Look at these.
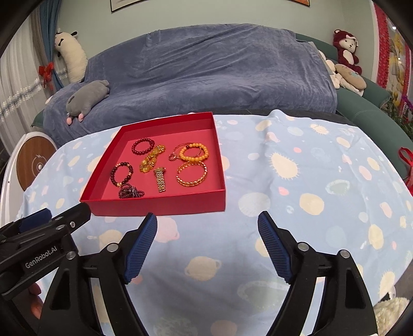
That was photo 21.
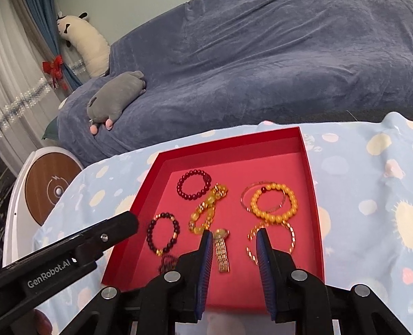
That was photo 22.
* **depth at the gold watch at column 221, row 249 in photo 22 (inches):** 9.0
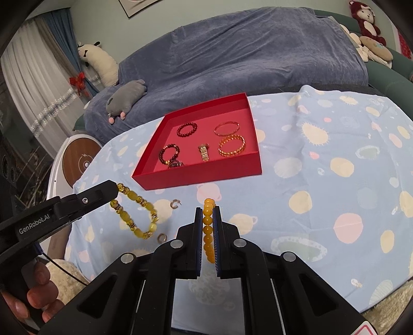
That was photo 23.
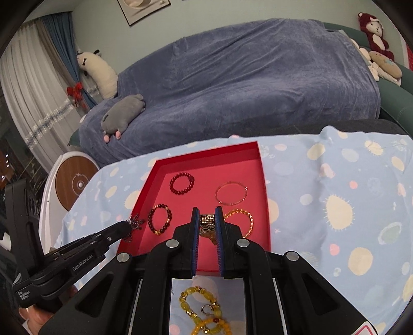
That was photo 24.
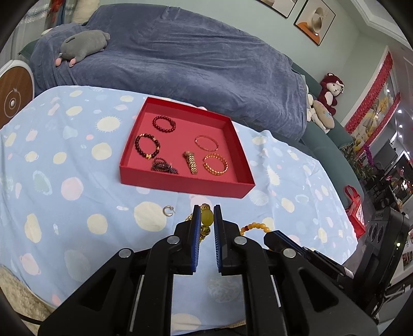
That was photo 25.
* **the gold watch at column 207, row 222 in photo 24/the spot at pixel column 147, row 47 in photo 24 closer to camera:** gold watch at column 207, row 222 in photo 24
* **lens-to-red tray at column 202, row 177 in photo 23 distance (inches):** 10.7
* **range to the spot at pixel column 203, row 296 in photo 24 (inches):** 7.0
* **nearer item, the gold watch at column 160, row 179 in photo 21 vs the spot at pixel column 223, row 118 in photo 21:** gold watch at column 160, row 179 in photo 21
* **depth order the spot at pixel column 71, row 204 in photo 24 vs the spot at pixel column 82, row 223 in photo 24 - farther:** spot at pixel column 71, row 204 in photo 24
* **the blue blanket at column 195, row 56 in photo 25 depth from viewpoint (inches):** 39.8
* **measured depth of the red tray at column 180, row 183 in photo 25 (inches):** 10.2
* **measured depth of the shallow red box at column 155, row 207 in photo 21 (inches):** 8.5
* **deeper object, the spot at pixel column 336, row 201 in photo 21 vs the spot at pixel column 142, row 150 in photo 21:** spot at pixel column 142, row 150 in photo 21
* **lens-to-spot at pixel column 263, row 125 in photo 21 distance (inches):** 14.8
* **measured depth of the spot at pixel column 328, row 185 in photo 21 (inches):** 9.4
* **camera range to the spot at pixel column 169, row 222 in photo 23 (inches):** 10.0
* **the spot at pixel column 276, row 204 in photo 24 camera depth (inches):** 9.8
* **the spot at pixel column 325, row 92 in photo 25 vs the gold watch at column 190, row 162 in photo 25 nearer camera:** gold watch at column 190, row 162 in photo 25
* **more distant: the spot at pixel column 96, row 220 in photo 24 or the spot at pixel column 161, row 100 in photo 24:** spot at pixel column 161, row 100 in photo 24
